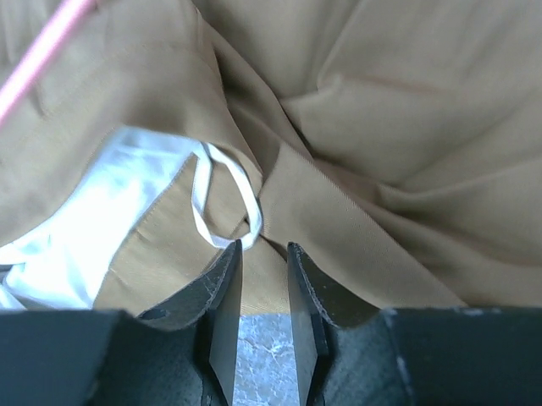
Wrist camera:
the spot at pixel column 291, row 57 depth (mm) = 154
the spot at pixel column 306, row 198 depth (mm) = 150
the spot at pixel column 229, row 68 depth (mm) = 158
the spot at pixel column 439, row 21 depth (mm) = 132
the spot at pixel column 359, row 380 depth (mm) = 47
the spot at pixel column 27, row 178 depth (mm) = 144
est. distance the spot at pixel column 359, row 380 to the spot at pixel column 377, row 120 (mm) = 118
